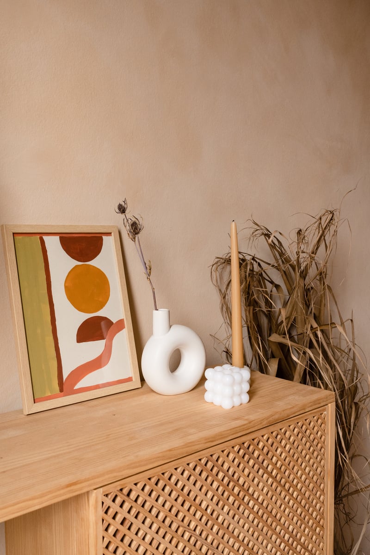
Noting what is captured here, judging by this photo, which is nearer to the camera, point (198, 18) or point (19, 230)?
point (19, 230)

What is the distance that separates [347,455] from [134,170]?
1022 millimetres

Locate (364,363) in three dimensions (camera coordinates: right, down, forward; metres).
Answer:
(0.80, 0.38, 2.09)

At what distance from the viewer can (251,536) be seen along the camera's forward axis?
1.05 meters

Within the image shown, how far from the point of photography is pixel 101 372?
1206mm

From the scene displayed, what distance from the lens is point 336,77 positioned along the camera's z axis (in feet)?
6.45

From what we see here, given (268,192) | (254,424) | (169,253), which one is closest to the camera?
(254,424)

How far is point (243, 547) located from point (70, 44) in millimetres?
1287

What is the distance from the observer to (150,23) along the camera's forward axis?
136cm

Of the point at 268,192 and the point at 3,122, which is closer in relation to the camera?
the point at 3,122

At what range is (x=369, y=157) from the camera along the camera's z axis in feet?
7.00

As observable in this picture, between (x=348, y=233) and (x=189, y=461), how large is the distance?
4.75 feet

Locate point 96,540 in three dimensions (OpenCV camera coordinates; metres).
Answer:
(-0.15, 0.45, 0.80)

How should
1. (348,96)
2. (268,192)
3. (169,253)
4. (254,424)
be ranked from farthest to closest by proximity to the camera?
(348,96) > (268,192) > (169,253) > (254,424)

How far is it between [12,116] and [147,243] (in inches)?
19.2

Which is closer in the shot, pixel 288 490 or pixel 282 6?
pixel 288 490

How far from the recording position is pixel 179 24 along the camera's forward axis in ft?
4.68

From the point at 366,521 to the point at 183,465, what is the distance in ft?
3.22

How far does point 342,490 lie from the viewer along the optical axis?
6.41ft

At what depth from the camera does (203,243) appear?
59.5 inches

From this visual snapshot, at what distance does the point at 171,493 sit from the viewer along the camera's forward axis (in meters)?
0.92

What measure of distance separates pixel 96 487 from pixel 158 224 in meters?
0.80

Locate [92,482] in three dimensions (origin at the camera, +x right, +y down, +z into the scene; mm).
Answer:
(-155, 345, 786)
